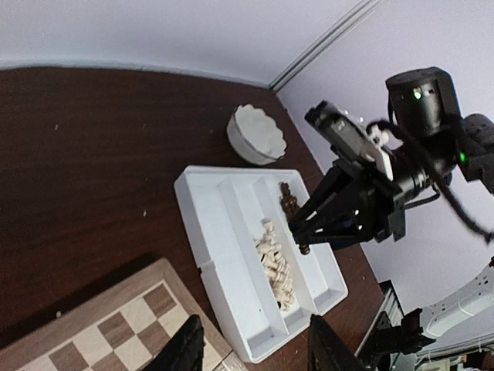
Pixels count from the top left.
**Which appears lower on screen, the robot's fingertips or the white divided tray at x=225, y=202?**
the robot's fingertips

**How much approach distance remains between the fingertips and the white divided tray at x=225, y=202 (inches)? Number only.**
12.1

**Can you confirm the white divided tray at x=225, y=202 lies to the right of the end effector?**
nope

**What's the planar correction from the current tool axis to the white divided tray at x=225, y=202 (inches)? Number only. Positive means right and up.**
(-1.9, -3.9)

